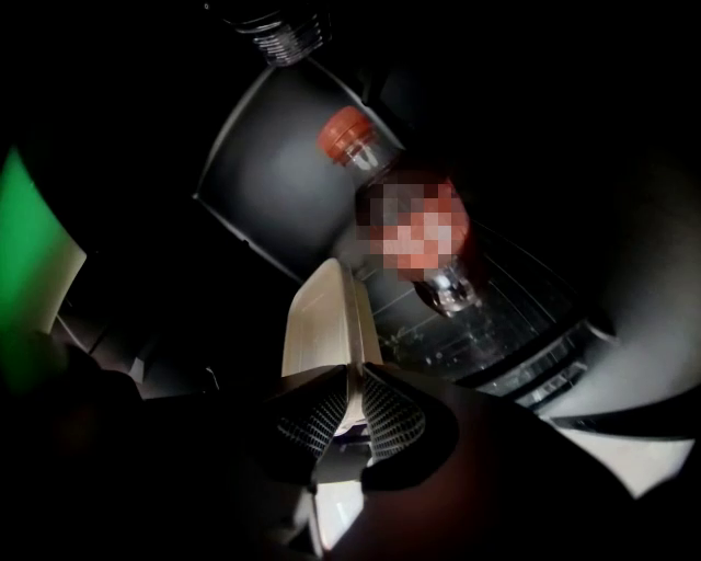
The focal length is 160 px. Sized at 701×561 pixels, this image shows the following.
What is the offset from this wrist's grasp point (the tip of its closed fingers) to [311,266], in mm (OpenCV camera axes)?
(-73, -83, 209)

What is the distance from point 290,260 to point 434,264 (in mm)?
278

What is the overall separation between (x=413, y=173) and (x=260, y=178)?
0.858 feet

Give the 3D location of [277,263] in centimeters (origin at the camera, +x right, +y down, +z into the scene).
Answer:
(-14.9, -3.8, 31.1)

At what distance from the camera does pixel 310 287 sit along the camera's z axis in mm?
205

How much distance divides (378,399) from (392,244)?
9.0 centimetres

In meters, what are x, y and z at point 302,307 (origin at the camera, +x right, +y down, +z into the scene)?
(-0.068, 0.034, 0.217)

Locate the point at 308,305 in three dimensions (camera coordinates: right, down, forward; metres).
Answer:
(-0.058, 0.029, 0.209)

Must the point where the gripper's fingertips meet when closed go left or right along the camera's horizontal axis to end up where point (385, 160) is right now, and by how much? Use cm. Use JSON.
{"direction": "right", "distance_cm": 2.3}

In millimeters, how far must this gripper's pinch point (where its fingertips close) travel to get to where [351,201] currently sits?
223

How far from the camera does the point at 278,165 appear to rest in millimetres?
212

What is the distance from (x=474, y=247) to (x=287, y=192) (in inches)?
10.34

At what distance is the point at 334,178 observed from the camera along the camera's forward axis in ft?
0.727

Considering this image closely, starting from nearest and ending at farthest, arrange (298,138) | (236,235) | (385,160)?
(385,160)
(298,138)
(236,235)

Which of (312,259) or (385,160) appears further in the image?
(312,259)

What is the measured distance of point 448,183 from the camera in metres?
0.072

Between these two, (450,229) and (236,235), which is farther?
(236,235)

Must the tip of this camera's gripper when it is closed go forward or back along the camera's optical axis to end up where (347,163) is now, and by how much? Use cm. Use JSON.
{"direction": "back", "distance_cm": 3.1}

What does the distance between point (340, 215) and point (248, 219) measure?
0.563ft

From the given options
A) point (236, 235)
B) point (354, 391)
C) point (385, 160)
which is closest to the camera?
point (385, 160)

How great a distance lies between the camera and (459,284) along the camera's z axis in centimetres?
10.3

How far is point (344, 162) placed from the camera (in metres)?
0.076

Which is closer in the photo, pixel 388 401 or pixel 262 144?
pixel 388 401

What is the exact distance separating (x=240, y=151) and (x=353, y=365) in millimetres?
336

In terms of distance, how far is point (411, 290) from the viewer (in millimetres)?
304

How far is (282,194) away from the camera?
238mm

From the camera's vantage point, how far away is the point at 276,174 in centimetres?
22.0
